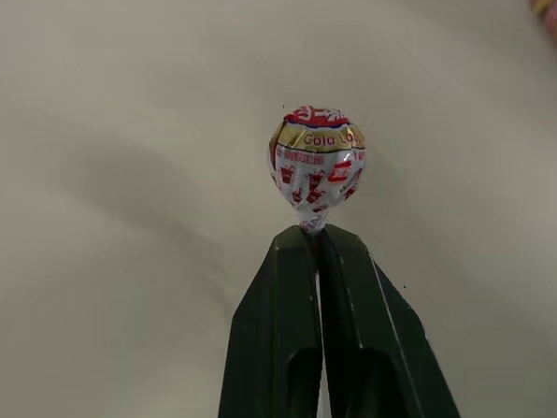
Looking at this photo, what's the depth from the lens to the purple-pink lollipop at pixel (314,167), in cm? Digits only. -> 8.6
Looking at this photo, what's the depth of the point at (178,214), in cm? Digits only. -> 12.3
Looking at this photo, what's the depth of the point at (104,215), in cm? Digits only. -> 11.6
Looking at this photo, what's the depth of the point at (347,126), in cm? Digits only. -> 8.9
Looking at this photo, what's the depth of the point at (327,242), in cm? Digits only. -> 8.6
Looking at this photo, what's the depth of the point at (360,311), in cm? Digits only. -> 6.3
